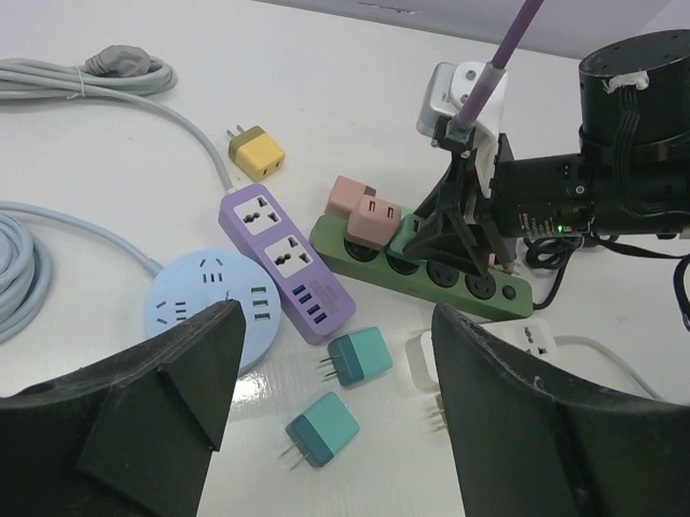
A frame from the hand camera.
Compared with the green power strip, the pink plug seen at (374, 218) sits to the left in the photo.
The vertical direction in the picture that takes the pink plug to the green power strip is down.
